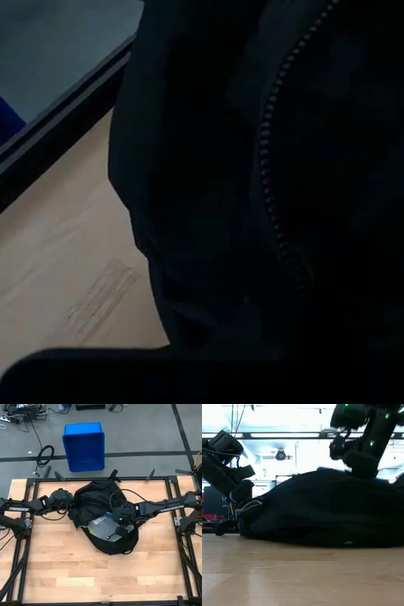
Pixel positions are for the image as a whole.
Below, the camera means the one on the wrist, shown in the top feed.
Please report the distance between the lens and the zipper at (266,147). around 10.5 cm
Estimate the camera's range to the spot at (73,255). around 22.0 cm
What's the camera depth reading for the spot at (123,227)? around 22.2 cm
Looking at this photo, what's the depth of the spot at (9,223)? around 24.4 cm
Which lies at a shorter distance from the camera: the spot at (232,81) or the spot at (30,246)? the spot at (232,81)
What's the distance from my viewpoint to the spot at (178,23)? around 12.3 cm
Distance of the spot at (185,239) from the lens? around 13.1 cm
